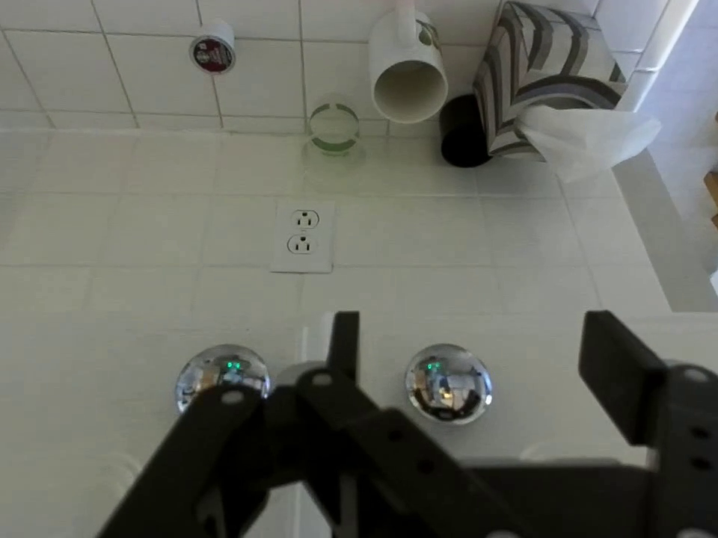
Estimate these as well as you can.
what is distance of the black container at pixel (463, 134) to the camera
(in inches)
26.7
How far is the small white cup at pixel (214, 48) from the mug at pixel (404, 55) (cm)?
20.7
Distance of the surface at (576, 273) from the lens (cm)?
62.2
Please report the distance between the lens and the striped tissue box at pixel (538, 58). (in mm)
539
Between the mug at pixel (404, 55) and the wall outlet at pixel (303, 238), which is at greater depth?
wall outlet
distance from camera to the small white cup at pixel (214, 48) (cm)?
59.4
